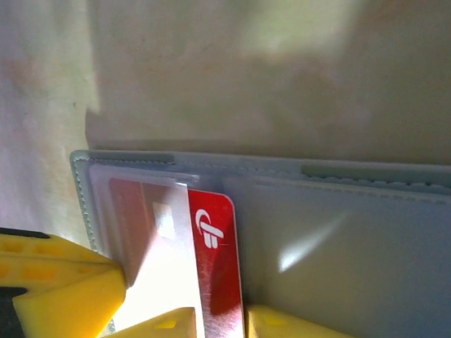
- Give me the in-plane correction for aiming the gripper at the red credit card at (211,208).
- 3 millimetres left and 34 millimetres up
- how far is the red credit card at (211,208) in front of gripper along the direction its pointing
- around 7 millimetres
